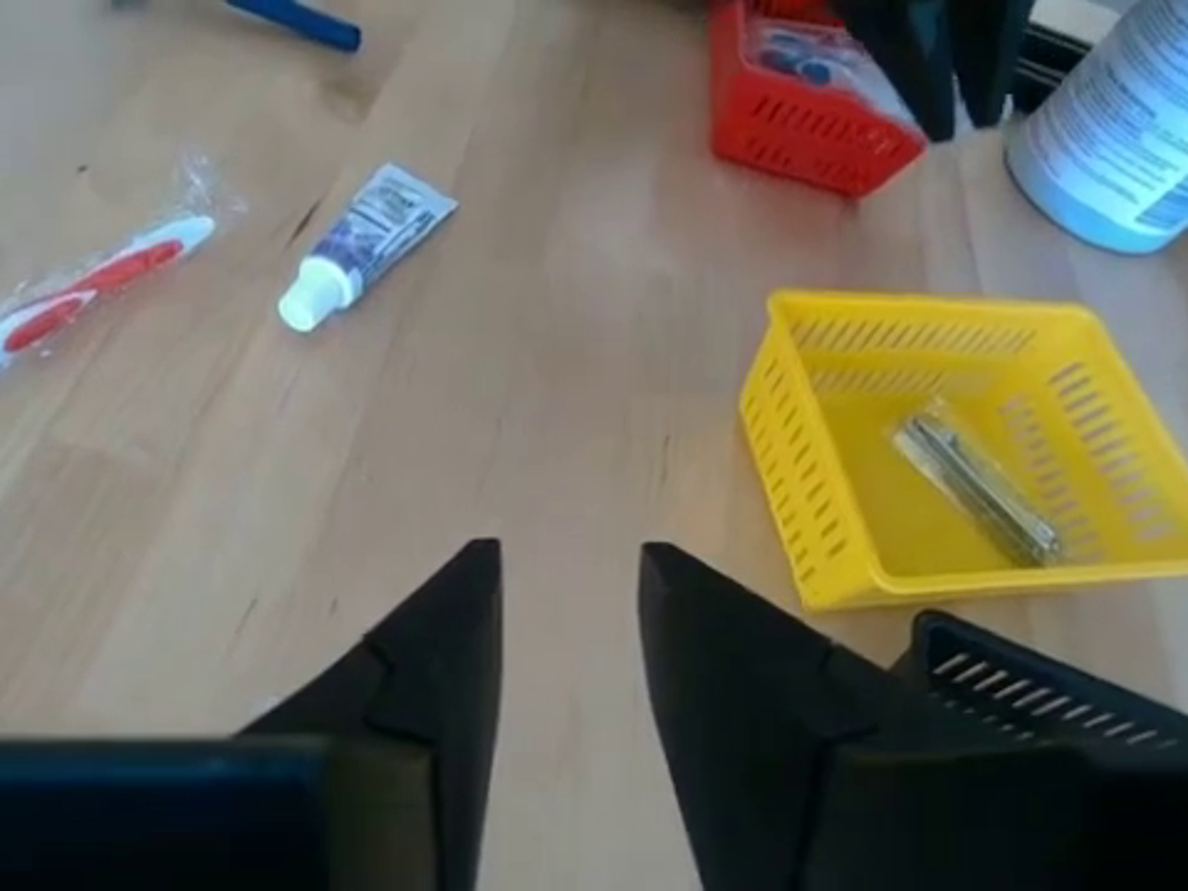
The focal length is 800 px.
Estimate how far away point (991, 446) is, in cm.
34.9
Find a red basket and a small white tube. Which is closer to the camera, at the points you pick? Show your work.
Red basket: pixel (803, 124), depth ≈ 37.8 cm
Small white tube: pixel (365, 243), depth ≈ 30.8 cm
Depths: 30.8 < 37.8
Answer: small white tube
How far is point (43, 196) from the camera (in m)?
0.306
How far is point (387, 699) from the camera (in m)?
0.064
